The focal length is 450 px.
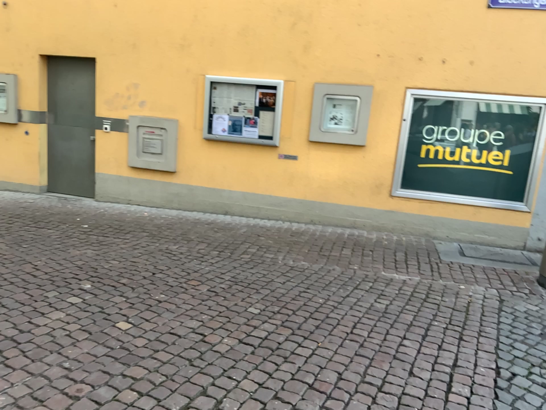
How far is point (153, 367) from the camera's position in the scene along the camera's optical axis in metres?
2.39

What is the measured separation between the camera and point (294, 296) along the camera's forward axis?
11.4ft

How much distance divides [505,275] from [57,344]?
3853 mm

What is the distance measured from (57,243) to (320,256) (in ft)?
8.44

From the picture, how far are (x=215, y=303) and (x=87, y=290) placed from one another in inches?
37.4

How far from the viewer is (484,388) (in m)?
2.38

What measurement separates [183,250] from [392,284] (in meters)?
2.02

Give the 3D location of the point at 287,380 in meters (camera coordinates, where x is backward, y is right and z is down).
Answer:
(-2.34, 0.10, 0.90)

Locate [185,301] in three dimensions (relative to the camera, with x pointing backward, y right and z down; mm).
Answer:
(-3275, -598, 690)

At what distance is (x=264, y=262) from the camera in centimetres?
425

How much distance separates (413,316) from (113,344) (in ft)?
6.65

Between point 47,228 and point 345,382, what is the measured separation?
3919 mm

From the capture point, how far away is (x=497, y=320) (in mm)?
3246

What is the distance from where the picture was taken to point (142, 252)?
4.36 meters

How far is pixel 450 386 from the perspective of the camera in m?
2.38

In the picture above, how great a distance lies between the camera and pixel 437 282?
3.98 meters

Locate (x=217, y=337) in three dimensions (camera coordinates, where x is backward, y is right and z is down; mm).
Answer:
(-2768, -311, 804)

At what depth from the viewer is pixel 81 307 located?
9.97 ft
